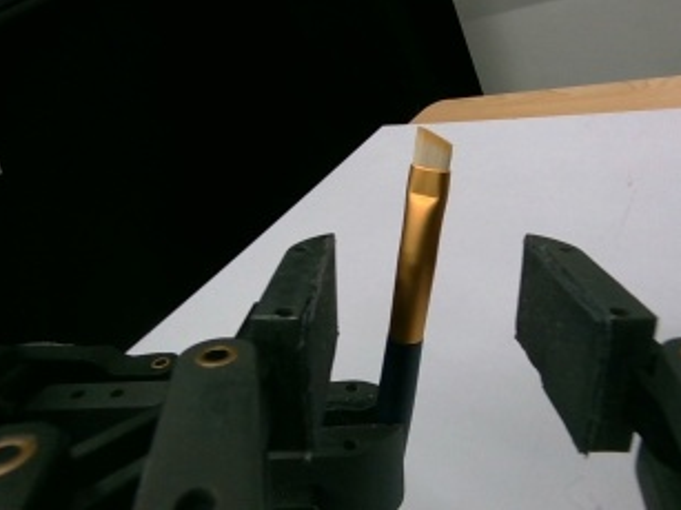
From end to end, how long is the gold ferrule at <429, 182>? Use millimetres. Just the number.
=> 35
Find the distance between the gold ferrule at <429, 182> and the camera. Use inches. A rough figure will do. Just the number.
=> 3
